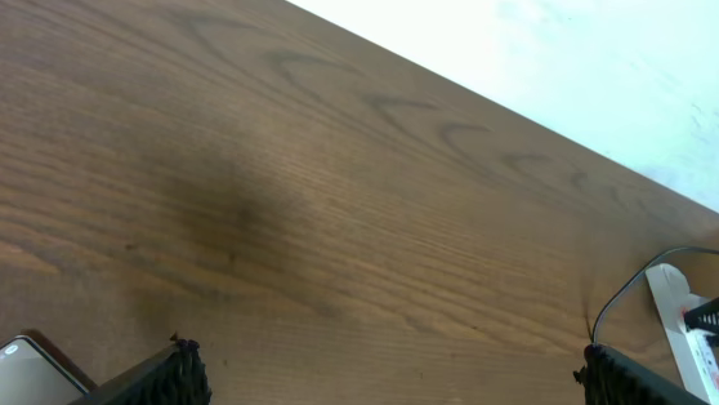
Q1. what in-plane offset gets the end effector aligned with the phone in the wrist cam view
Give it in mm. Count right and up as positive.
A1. (-189, -98)

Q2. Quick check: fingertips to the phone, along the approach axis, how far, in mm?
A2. 82

